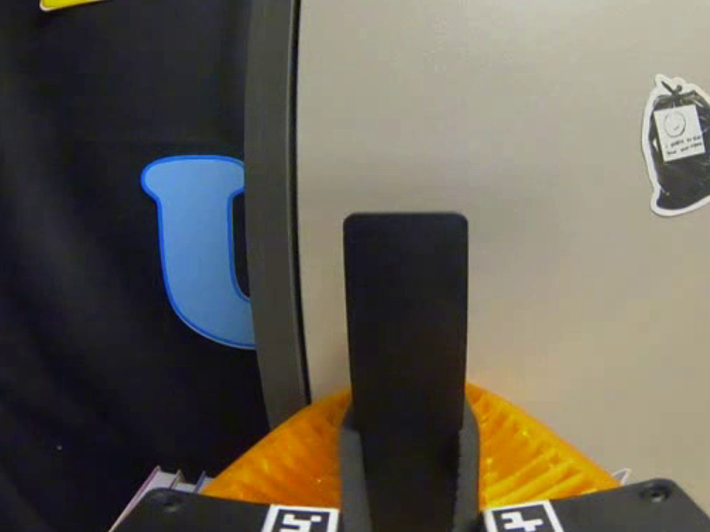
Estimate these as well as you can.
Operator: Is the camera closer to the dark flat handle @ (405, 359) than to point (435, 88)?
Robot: Yes.
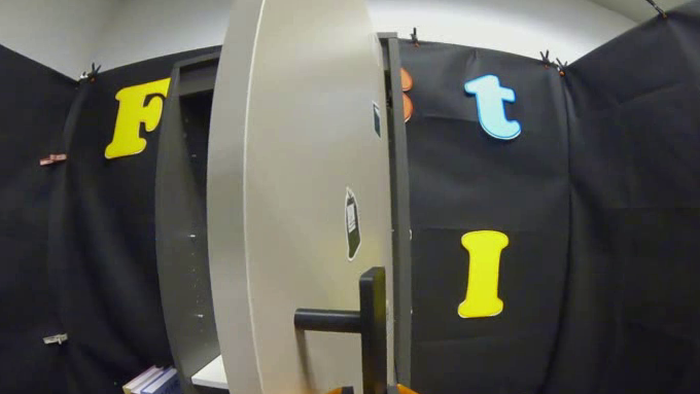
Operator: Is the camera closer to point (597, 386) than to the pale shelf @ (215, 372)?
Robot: No.
